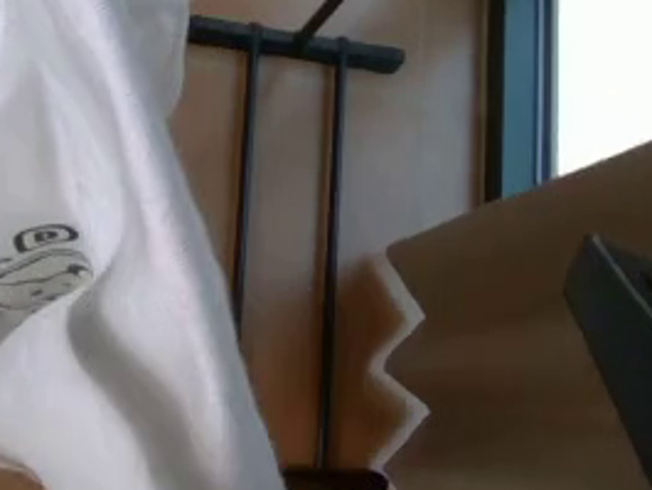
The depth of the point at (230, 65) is 134.3 centimeters.
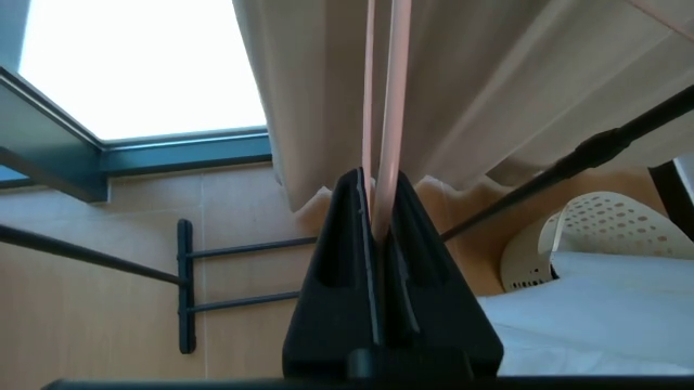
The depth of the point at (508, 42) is 52.2 centimeters.
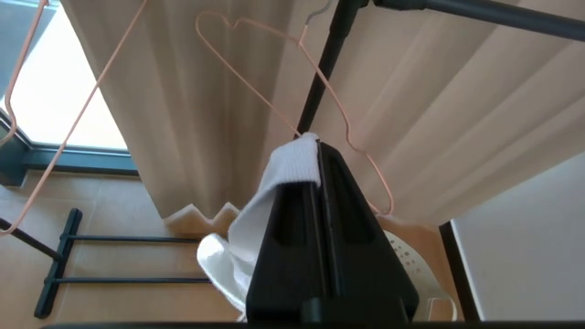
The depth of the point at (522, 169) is 99.5 centimeters.
